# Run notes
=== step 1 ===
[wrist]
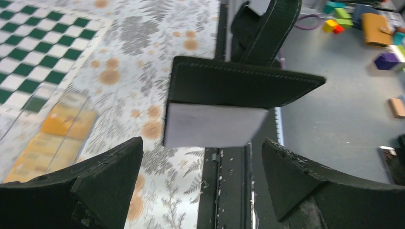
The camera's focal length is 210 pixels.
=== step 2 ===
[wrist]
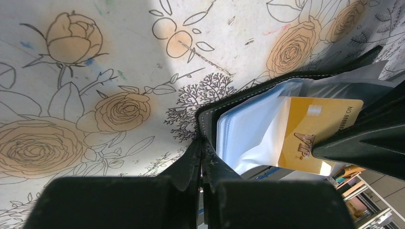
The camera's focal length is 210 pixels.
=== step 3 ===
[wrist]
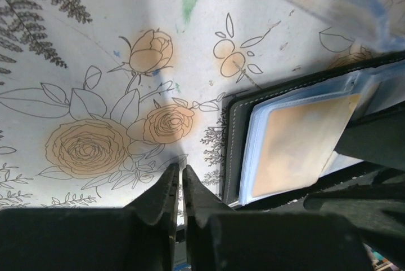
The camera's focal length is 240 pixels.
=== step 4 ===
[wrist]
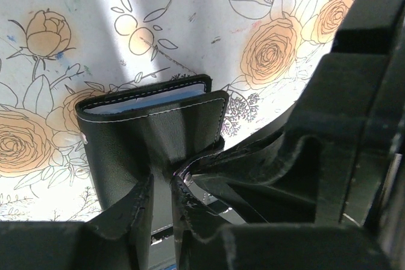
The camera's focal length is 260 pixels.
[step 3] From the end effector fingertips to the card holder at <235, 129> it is 4 centimeters.
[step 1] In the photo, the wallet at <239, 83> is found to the right of the gripper.
